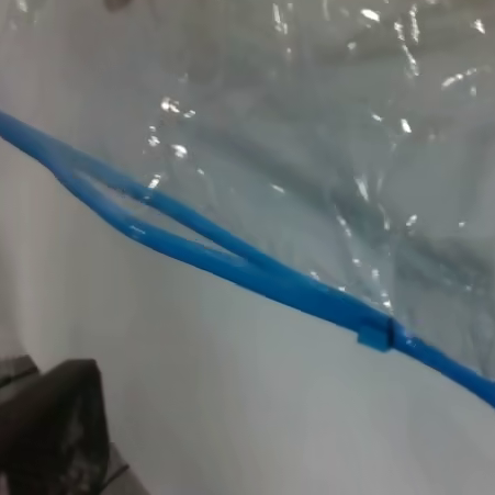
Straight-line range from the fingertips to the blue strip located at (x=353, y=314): 86 mm.
